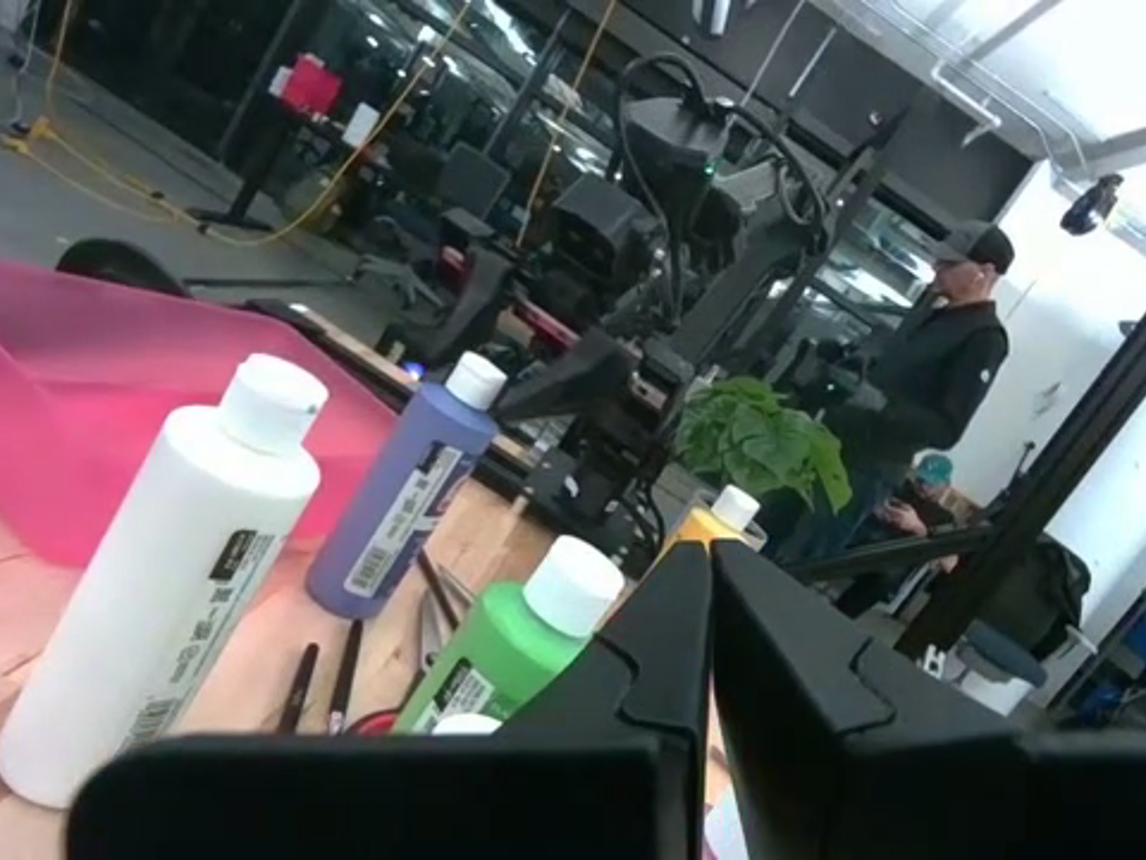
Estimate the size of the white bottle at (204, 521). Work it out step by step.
Real size: about 16.8 cm
Edges: (51, 806), (290, 363)
Size in pixels = sqrt((290 - 51)^2 + (806 - 363)^2) = 503 px
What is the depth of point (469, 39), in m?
3.98
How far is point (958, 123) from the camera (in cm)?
447.9
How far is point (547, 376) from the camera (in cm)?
44.1
